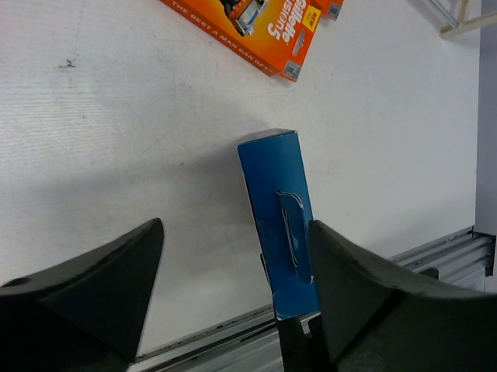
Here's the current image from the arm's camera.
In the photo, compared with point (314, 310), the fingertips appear higher.
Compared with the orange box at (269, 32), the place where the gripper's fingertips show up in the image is lower.
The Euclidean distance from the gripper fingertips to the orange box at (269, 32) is 0.259m.
